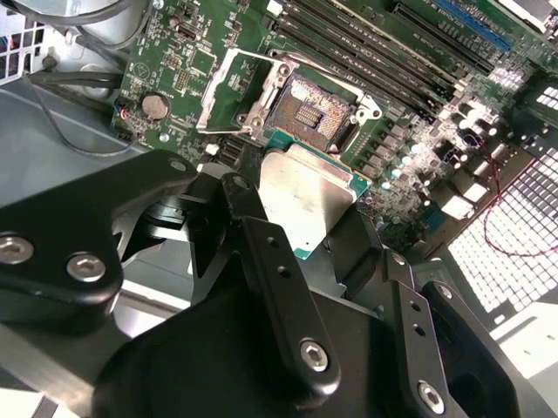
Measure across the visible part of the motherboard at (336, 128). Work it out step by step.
Physical size ≈ 33.0 cm
Edges: (116, 128), (512, 128)
Size in the image = 512 − 116 = 396 px
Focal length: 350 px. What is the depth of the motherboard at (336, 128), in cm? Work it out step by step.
Distance = focal length × physical size ÷ size in the image = 350 × 33.0 ÷ 396 = 29.2 cm
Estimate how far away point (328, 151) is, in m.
0.297
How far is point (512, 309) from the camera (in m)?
0.232
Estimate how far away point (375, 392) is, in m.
0.072
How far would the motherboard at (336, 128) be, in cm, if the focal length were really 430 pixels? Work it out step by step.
Distance = focal length × physical size ÷ size in the image = 430 × 33.0 ÷ 396 = 35.8 cm
